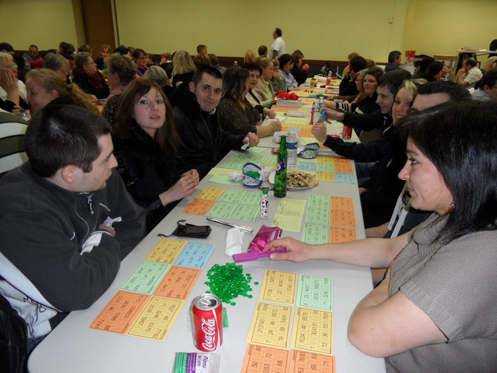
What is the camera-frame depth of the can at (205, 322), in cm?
77.2
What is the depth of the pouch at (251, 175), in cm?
167.8
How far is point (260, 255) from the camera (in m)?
1.061
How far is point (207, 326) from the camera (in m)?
0.739
